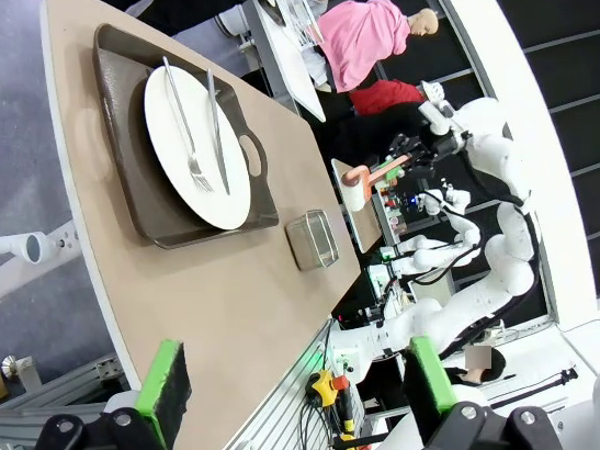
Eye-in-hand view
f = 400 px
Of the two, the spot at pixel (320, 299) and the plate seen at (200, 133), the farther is the spot at pixel (320, 299).
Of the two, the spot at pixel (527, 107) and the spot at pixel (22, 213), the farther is the spot at pixel (527, 107).
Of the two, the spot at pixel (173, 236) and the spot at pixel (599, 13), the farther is the spot at pixel (599, 13).
